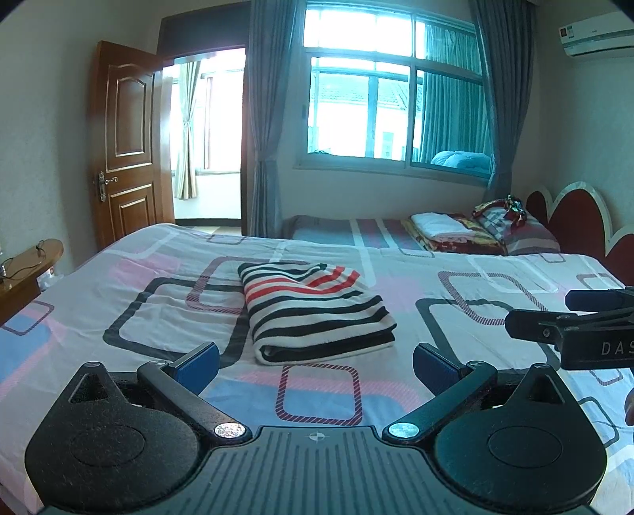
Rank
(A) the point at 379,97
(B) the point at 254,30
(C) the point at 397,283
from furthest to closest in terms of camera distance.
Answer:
(A) the point at 379,97 > (B) the point at 254,30 > (C) the point at 397,283

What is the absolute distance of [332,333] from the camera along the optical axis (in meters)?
0.455

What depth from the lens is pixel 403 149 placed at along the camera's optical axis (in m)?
2.189

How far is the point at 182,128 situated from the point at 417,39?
9.732 feet

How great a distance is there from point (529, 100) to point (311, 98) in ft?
6.214

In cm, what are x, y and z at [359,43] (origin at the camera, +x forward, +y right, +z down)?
(179.1, 32.3, -180.4)

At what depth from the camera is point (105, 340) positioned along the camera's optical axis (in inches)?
16.56

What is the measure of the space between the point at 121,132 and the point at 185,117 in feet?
6.353

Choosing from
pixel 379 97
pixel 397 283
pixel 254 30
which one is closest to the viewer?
pixel 397 283

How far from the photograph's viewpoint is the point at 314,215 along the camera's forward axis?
2.268 metres

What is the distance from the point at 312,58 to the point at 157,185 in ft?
5.283

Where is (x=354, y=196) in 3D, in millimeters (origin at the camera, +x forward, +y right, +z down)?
(2235, 276, -595)

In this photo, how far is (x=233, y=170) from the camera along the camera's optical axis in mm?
3518

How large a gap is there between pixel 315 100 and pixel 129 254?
6.342 ft

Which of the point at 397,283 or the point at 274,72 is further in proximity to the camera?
the point at 274,72

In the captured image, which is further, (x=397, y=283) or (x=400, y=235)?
(x=400, y=235)

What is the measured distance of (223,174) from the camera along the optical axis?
3.552 metres

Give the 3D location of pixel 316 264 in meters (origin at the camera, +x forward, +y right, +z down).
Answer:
(0.699, -0.006, -0.019)

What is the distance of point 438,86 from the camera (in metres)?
2.065

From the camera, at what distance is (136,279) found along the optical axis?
59.9 centimetres

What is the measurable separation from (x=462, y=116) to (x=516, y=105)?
557 millimetres

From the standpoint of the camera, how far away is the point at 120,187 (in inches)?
65.83
